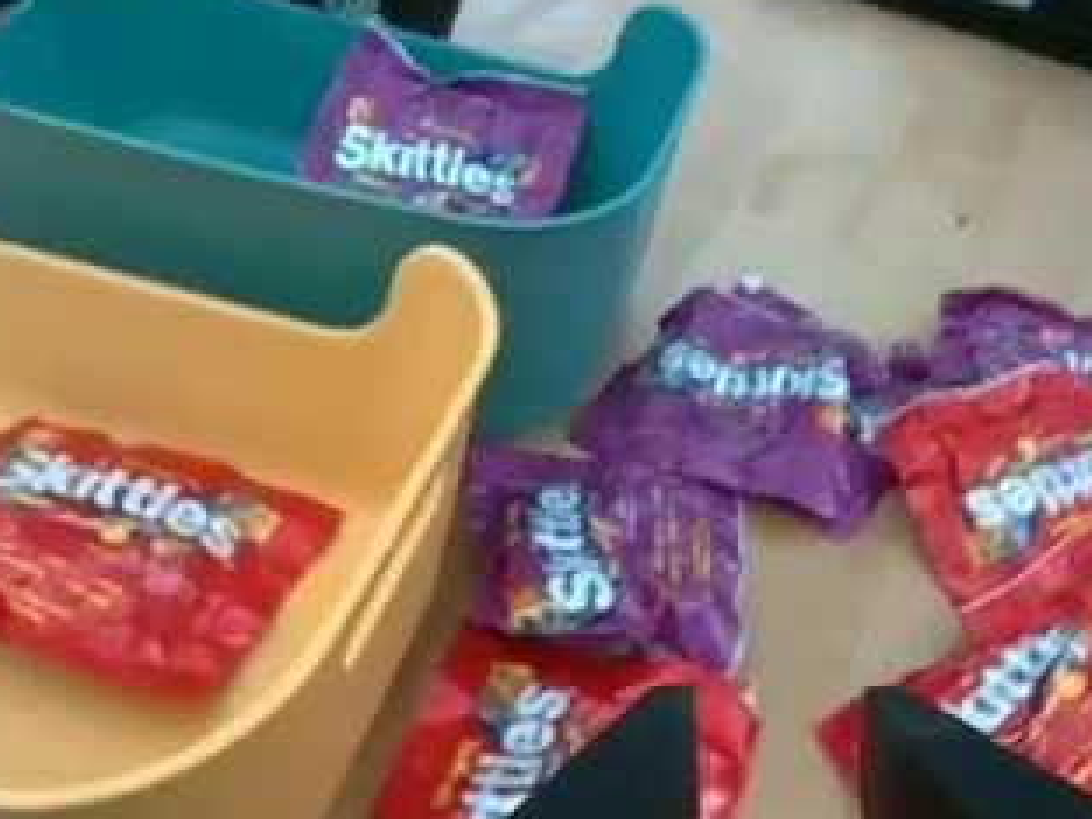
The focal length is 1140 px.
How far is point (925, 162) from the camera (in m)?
0.471
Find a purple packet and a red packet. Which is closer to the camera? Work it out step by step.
Purple packet: pixel (439, 131), depth ~ 35.7 cm
Red packet: pixel (89, 551), depth ~ 24.5 cm
Comparison: 24.5 < 35.7
Answer: red packet
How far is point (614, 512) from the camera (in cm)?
28.8
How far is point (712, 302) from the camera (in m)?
0.347
